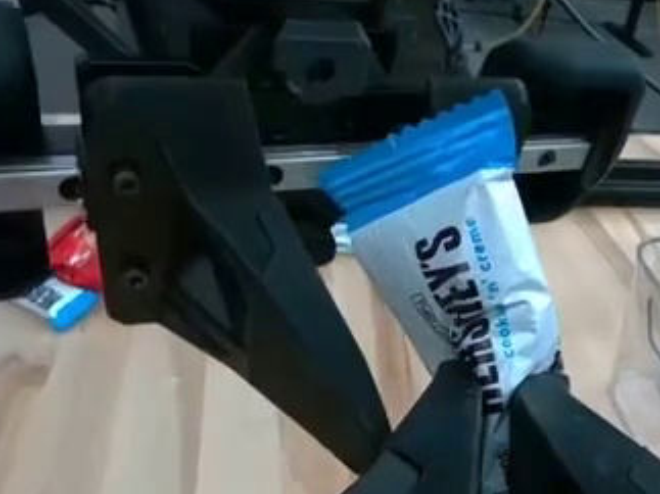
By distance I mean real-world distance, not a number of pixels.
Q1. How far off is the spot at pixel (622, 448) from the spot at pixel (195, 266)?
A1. About 9.8 centimeters

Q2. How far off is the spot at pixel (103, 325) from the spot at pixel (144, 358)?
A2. About 4.5 centimeters

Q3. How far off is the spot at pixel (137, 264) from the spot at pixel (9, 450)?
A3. About 28.4 centimeters

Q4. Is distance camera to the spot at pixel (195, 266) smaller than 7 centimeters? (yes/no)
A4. No

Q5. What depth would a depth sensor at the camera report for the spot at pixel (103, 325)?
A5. About 46.4 centimeters

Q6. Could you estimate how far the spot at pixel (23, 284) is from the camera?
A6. About 16.4 centimeters

